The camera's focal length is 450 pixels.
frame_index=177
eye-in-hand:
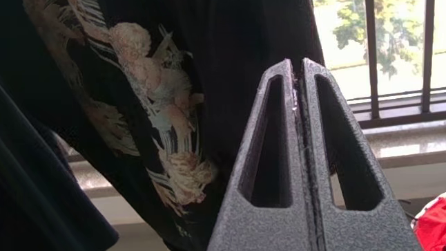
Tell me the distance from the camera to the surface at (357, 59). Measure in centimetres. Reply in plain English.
The camera is separated from the surface at (357, 59) by 107.8 cm.

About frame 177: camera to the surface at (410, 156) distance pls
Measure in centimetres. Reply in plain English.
The camera is separated from the surface at (410, 156) by 111.9 cm.

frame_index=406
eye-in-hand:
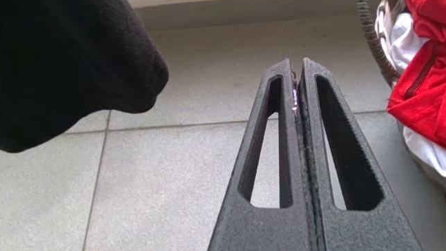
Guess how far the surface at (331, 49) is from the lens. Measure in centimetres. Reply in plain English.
The surface at (331, 49) lies at roughly 90.3 cm from the camera.

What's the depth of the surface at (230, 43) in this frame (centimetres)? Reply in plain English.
The distance from the camera to the surface at (230, 43) is 95.1 cm.

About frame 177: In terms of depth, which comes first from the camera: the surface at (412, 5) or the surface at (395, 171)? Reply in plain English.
Comparing the surface at (412, 5) and the surface at (395, 171), the smaller distance from the camera belongs to the surface at (412, 5).

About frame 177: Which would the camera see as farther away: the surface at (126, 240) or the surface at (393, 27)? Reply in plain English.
Between the surface at (126, 240) and the surface at (393, 27), the object deeper in the scene is the surface at (126, 240).

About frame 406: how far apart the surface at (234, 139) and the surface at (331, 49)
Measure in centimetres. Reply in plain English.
In the real scene, the surface at (234, 139) and the surface at (331, 49) are separated by 27.7 cm, point to point.

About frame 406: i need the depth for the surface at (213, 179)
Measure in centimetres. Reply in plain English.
The camera sees the surface at (213, 179) at a depth of 81.3 cm.

